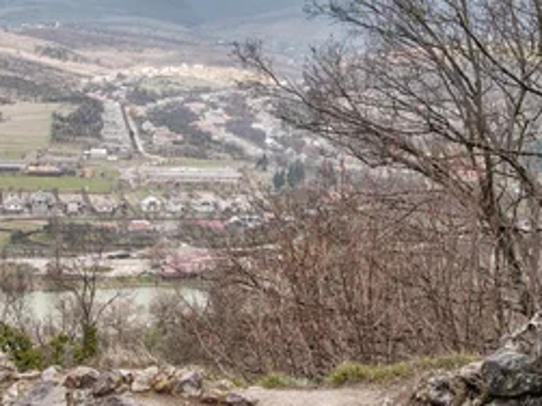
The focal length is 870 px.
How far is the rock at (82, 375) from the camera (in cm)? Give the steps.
Edge pixels: (64, 377), (100, 377)
Physical span ~ 28.4 cm
Apparent span = 100 - 64 = 36 px
Distance from the camera = focal length * physical span / apparent span = 870 * 28.4 / 36 = 686.3 cm
